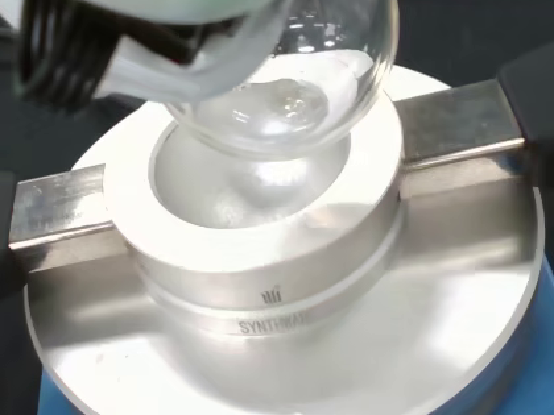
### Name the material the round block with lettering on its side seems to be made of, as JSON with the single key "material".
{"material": "metal"}

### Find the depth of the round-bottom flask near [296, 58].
0.162 meters

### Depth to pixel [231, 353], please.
0.201 meters

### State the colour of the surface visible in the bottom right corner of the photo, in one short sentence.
It is blue.

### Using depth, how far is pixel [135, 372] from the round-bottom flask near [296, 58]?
0.091 meters

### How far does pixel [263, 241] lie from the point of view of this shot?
0.189 meters

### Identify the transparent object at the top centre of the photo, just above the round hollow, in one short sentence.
It is a round-bottom glass flask.

